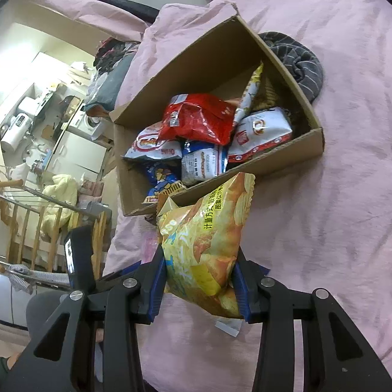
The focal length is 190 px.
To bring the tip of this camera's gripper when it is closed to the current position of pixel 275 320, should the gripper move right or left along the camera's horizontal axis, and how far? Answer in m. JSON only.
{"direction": "right", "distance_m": 0.026}

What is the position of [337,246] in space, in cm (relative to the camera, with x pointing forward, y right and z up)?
(13.8, 13.9, -4.9)

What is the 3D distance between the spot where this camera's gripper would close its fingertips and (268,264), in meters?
0.103

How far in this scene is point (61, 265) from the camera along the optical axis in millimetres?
1615

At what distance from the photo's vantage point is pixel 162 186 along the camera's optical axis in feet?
0.907

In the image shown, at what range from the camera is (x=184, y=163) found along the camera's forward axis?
0.803 feet

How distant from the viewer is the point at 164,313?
0.248m

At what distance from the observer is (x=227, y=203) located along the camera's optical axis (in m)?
0.092

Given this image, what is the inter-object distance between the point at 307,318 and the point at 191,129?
0.698ft

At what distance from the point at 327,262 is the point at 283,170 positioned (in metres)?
0.122

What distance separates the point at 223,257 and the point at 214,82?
28.3cm

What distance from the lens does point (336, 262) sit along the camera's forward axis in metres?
0.133

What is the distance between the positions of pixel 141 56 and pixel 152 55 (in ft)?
0.149

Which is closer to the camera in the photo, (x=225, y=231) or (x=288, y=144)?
(x=225, y=231)

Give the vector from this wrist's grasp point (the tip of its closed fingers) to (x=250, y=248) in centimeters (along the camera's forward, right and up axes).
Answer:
(8.0, 6.1, -2.2)

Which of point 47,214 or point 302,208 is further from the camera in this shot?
point 47,214

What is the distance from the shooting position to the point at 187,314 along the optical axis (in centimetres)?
22.4

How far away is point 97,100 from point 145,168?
403 mm

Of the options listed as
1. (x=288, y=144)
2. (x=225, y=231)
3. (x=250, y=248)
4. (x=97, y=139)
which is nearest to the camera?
(x=225, y=231)

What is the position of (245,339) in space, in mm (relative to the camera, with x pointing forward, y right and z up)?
(159, 56, -161)

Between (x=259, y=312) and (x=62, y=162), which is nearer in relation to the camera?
(x=259, y=312)

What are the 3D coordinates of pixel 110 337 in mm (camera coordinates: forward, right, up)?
(44, -29, -47)

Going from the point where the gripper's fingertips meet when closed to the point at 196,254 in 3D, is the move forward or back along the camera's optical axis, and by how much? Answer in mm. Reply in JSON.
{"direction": "back", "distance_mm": 38}

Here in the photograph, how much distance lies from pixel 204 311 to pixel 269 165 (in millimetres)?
196

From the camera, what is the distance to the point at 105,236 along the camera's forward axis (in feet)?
4.898

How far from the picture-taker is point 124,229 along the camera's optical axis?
0.388 meters

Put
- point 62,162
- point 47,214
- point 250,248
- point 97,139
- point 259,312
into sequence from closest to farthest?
point 259,312
point 250,248
point 97,139
point 47,214
point 62,162
